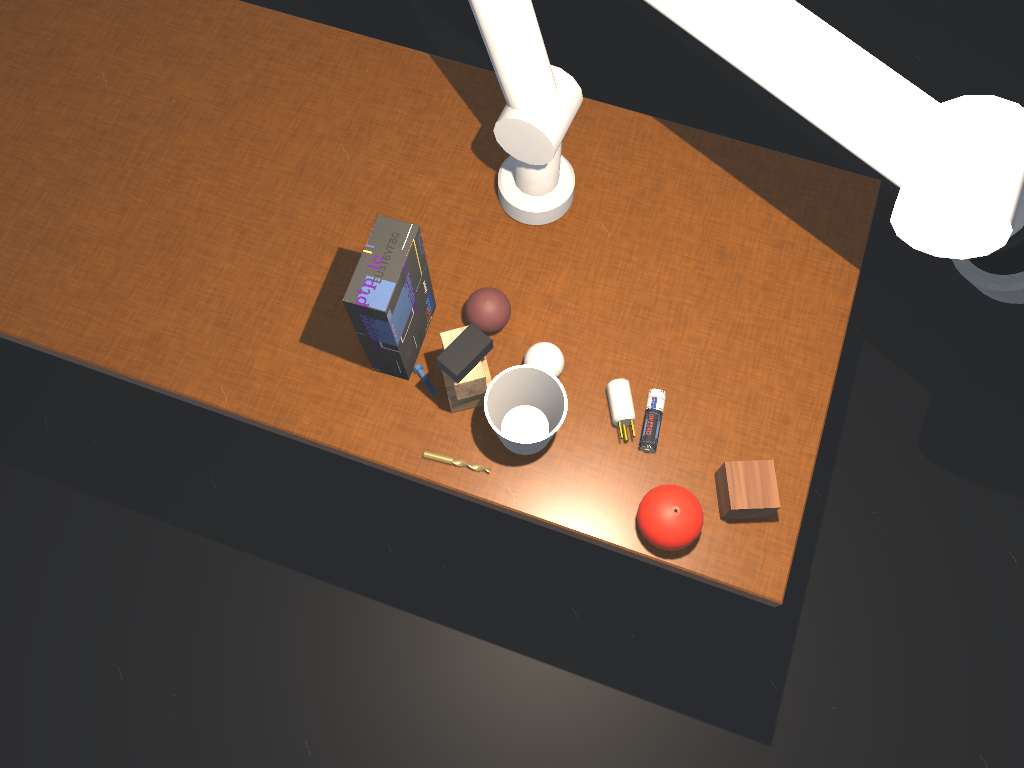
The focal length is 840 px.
How far apart, point to point, are the battery near [652, 420] and the box near [391, 297]? Round it.
=> Approx. 30 cm.
How far apart, point to point, are pixel [537, 417] and the block near [747, 489]? Round it.
=> Approx. 22 cm.
How far apart, point to point, are pixel [356, 533] and pixel [520, 35]? Round it.
=> Approx. 111 cm.
How far apart, point to point, are pixel [622, 435] and pixel [675, 512]? Round it.
=> Approx. 10 cm.
How far apart, point to point, are pixel [554, 347] and pixel [549, 111]? Round it.
=> Approx. 24 cm.
